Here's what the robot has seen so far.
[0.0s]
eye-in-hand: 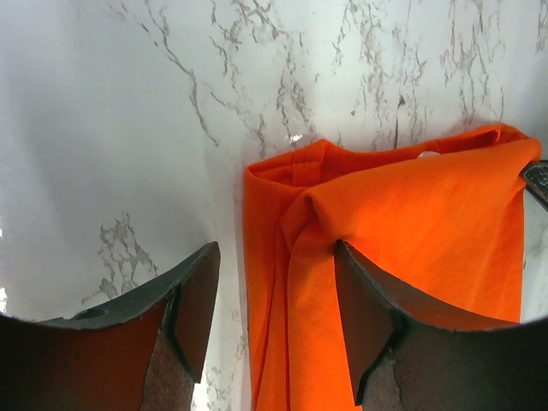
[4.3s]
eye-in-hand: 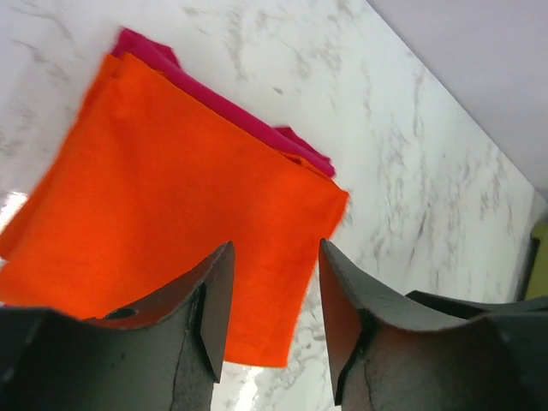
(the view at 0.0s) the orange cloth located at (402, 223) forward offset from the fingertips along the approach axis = 24 mm
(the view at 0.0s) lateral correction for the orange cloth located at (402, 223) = Right
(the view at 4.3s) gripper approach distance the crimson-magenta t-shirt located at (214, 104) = 168 mm
